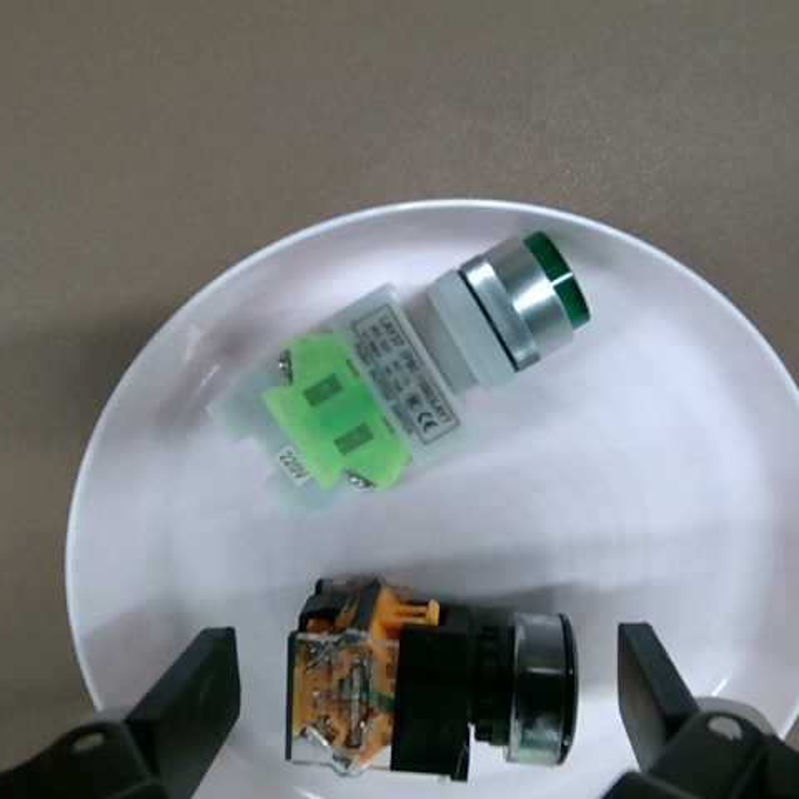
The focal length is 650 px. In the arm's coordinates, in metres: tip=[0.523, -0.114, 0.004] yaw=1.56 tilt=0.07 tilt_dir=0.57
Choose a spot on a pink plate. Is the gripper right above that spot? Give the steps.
Pink plate: at (716, 501)
Going straight down, the gripper lands at: (427, 636)
Gap right in the picture ~ 0.077 m
Gap up in the picture ~ 0.031 m
Picture right, in the arm's axes = (cos(yaw), sin(yaw)) = (cos(1.56), sin(1.56)) = (0.011, 1.000)
Picture up, in the arm's axes = (-sin(yaw), cos(yaw)) = (-1.000, 0.011)
Move = gap right * picture right + gap up * picture up = 0.077 * (0.011, 1.000) + 0.031 * (-1.000, 0.011) = (-0.030, 0.077) m
Goal = tip + move = (0.523, -0.114) + (-0.030, 0.077) = (0.493, -0.037) m
Length of the move = sqrt((-0.030)**2 + 0.077**2) = 0.083 m
Lined up (within 0.02 m)? 0.083 >= 0.02, so no
